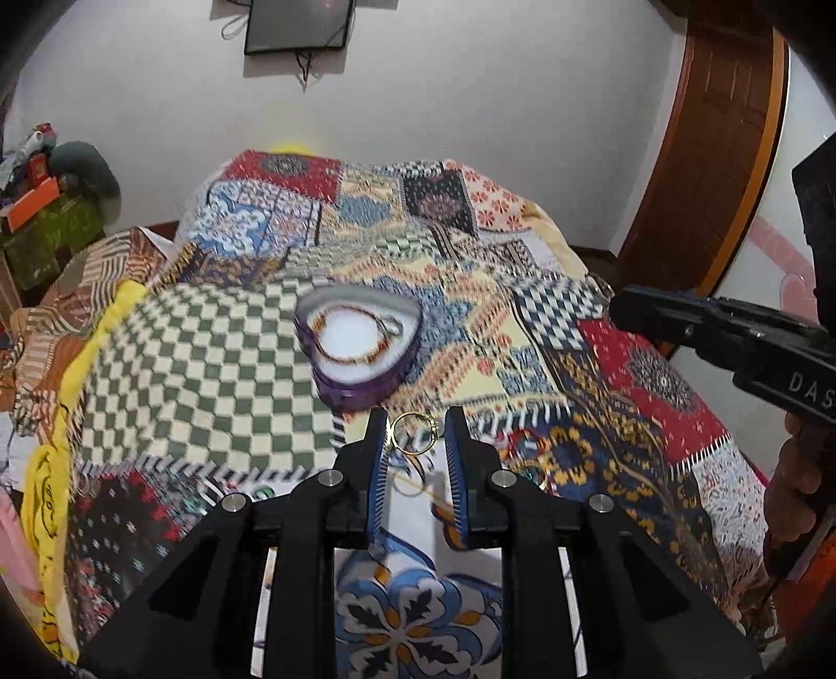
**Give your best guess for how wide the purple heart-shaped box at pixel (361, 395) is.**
88 mm

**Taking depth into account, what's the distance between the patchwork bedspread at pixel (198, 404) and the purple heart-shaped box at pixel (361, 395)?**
122 mm

